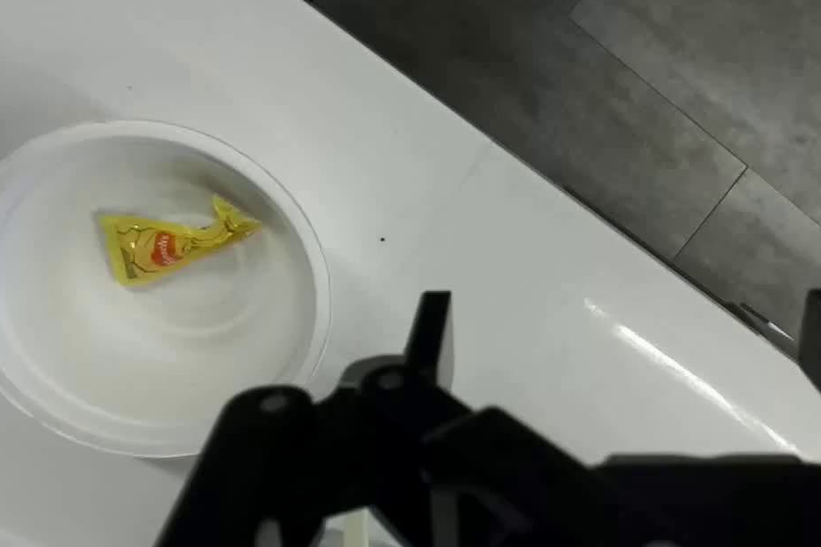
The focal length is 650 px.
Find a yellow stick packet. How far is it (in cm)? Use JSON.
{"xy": [153, 247], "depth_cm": 31.6}
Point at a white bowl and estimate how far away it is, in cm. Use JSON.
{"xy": [117, 361], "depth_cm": 32.5}
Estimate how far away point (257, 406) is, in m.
0.105
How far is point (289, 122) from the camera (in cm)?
32.5
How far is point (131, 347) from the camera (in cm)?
33.2
